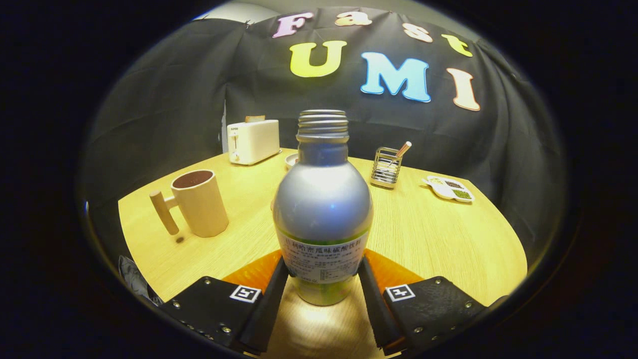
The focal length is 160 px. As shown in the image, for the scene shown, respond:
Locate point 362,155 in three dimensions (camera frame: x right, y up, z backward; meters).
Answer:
(0.201, 0.129, -0.729)

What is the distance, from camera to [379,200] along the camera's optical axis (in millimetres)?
337

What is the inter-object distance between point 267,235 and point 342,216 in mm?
185

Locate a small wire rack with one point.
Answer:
(385, 168)

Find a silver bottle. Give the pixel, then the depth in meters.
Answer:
(322, 198), 0.077 meters

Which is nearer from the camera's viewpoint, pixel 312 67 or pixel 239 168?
pixel 239 168

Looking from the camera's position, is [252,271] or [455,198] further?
[455,198]

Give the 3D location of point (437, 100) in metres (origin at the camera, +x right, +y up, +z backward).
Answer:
(0.507, 0.403, -0.492)

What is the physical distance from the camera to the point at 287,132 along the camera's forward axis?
32.94 inches

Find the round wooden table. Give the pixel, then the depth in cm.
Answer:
[429, 235], 21.6 cm

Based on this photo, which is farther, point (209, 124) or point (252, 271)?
point (209, 124)

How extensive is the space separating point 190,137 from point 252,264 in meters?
1.072

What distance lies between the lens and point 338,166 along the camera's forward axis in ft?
0.282

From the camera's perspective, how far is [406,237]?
0.718 feet

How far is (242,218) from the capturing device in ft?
0.856

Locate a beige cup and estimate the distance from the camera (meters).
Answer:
(200,203), 0.188 meters

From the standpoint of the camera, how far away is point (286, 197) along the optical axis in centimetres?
8.3

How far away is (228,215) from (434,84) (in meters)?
0.903

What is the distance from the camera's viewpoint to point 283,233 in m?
0.087

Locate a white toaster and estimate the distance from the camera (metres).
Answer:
(253, 141), 0.538 metres

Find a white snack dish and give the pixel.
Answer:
(449,189)

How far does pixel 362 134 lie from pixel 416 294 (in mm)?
721

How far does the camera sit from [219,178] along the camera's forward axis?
0.436 metres
